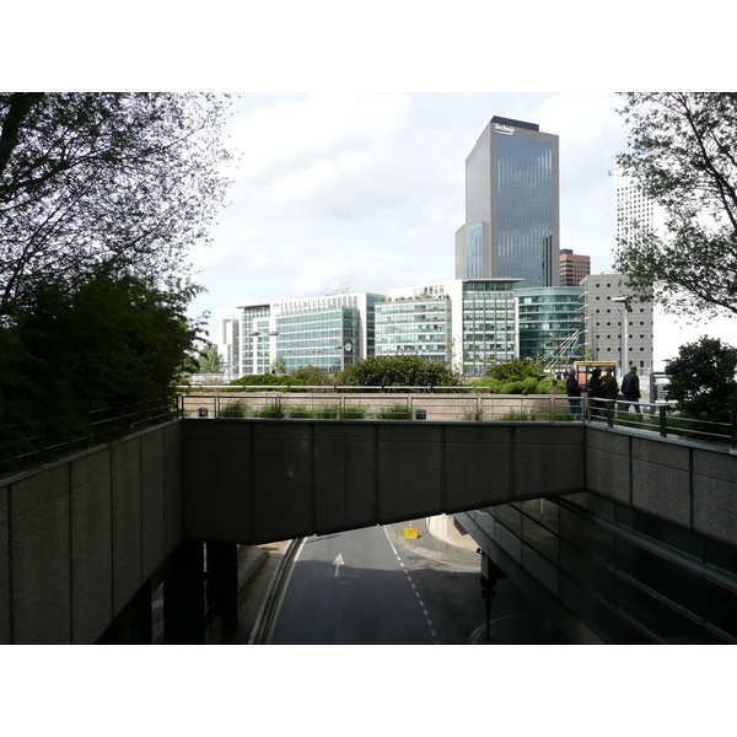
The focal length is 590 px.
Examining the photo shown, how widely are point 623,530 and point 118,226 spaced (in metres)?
11.4

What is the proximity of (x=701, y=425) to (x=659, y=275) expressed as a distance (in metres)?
3.74

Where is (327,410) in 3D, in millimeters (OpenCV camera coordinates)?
(-993, 1023, 14242)

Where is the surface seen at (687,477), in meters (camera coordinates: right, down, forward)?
(5.20, 1.77, 9.62)

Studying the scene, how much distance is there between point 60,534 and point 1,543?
1.36 m

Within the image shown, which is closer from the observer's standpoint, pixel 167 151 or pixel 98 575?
pixel 98 575

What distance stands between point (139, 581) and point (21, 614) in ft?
13.3

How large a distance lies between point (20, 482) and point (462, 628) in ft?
58.0

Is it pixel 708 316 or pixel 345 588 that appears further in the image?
pixel 345 588

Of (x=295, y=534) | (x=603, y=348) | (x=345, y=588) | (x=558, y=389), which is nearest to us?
(x=295, y=534)

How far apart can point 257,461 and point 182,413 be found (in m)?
2.16

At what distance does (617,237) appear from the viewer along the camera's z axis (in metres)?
12.9

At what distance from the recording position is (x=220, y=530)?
46.5 feet

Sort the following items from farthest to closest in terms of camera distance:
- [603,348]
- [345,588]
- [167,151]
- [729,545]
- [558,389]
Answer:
[603,348]
[345,588]
[558,389]
[167,151]
[729,545]

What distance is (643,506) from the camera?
10.9 metres

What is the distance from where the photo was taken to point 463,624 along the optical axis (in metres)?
21.3

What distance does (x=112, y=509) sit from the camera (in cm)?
975

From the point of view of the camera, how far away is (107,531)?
31.2 ft

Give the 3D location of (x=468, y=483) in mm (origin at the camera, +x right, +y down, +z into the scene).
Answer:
(2329, 2672, 13727)

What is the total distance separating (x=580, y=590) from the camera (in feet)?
46.1

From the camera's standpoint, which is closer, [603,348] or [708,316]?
[708,316]

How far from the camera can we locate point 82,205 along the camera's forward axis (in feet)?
30.8

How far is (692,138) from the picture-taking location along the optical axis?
11039mm
